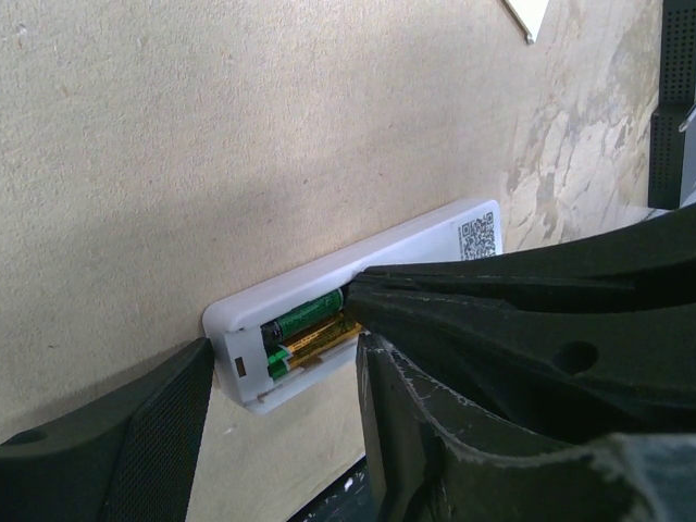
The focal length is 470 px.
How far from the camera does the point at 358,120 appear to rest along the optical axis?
0.178 meters

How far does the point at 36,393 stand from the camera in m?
0.117

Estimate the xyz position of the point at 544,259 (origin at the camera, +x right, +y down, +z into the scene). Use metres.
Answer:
(0.052, 0.000, 0.127)

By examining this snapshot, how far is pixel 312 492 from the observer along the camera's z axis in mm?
208

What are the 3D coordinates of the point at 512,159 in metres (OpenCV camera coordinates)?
(0.091, -0.057, 0.268)

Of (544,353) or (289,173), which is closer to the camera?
(544,353)

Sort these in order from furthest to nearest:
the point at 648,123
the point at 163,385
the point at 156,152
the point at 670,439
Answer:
the point at 648,123, the point at 156,152, the point at 163,385, the point at 670,439

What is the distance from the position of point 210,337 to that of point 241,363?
0.043 ft

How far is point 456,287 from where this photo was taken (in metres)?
0.138

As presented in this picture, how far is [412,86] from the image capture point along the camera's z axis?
0.643 feet

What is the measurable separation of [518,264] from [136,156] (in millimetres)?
108

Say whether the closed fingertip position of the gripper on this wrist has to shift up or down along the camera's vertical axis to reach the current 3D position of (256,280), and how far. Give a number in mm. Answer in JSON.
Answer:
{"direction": "up", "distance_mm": 19}

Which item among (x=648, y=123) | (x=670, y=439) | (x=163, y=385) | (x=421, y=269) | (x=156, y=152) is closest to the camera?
(x=670, y=439)

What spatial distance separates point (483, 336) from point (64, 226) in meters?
0.110

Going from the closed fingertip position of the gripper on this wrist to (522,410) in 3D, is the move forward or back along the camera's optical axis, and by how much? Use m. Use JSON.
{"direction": "back", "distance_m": 0.027}

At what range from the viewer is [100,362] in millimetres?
128

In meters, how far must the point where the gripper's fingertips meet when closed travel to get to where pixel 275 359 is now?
0.009

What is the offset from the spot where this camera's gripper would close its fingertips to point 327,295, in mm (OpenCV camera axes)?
(11, -14, 15)

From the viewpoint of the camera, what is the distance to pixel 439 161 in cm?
22.1

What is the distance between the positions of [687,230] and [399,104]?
0.385 feet

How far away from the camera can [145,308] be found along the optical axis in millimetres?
134

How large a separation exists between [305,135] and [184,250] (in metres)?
0.058

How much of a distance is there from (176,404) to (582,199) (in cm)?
33.5

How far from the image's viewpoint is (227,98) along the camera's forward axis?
139 mm

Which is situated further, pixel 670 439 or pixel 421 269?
pixel 421 269

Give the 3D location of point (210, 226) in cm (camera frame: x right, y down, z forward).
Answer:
(-4.3, -1.1, 14.4)

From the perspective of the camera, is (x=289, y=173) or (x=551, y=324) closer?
(x=551, y=324)
